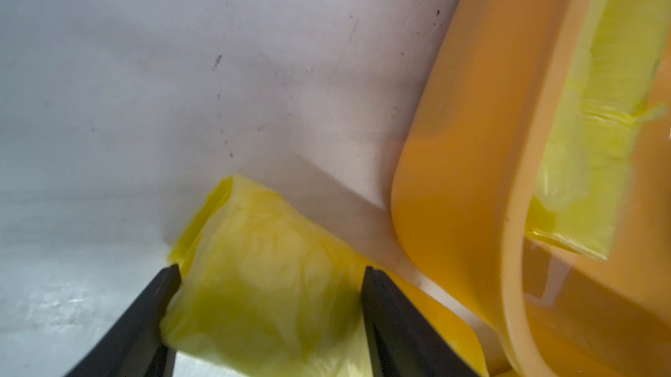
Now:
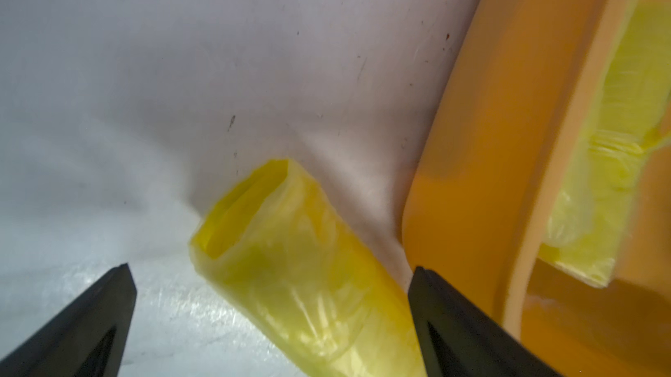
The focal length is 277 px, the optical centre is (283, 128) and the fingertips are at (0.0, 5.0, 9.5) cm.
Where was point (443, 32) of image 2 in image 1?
[434, 7]
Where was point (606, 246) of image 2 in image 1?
[604, 217]
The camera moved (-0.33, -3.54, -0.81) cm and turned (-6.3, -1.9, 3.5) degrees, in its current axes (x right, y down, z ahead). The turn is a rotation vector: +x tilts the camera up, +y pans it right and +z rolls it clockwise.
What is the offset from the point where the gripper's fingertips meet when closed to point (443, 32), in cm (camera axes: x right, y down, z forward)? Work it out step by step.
Match in image 1: (434, 7)
Lens distortion: small
With the camera's turn undone = (434, 7) rotated by (6.3, 1.9, -3.5) degrees = (446, -44)
Parallax in y = -44 − 32 = -76 px
Pixels from centre = -44 − 128 = -172 px
Depth = (focal length × move down − pixels from centre × move ahead) / parallax = (277 × (-3.54) − (-172) × (-0.81)) / (-76) = (-980.58 − 139.32) / (-76) = -1119.9 / (-76) = 14.7 cm
Right of the camera ≈ 8.5 cm
Down from the camera ≈ -4.8 cm
From the fingertips = (right, down, depth) − fingertips = (8.5, -4.8, 14.7) − (0.0, 5.0, 9.5) = (8.5, -9.8, 5.2) cm
Between the fingers? no
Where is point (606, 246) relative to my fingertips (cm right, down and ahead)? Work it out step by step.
Match in image 1: (604, 217)
Lens distortion: small
With the camera's turn undone = (604, 217) rotated by (6.3, 1.9, -3.5) degrees = (622, 167)
Parallax in y = 167 − 246 = -79 px
Pixels from centre = 167 − 128 = 39 px
Depth = (focal length × move down − pixels from centre × move ahead) / parallax = (277 × (-3.54) − 39 × (-0.81)) / (-79) = (-980.58 − (-31.59)) / (-79) = -948.99 / (-79) = 12.0 cm
Right of the camera ≈ 14.1 cm
Down from the camera ≈ 4.8 cm
From the fingertips = (right, down, depth) − fingertips = (14.1, 4.8, 12.0) − (0.0, 5.0, 9.5) = (14.1, -0.2, 2.5) cm
Between the fingers? no
